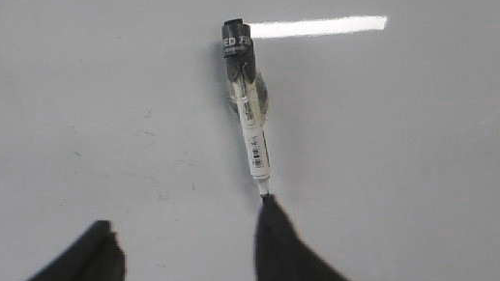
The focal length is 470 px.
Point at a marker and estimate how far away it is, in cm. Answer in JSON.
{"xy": [243, 75], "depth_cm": 32.3}
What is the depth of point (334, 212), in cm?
37.2
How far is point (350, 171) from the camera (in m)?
0.366
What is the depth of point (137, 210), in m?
0.371
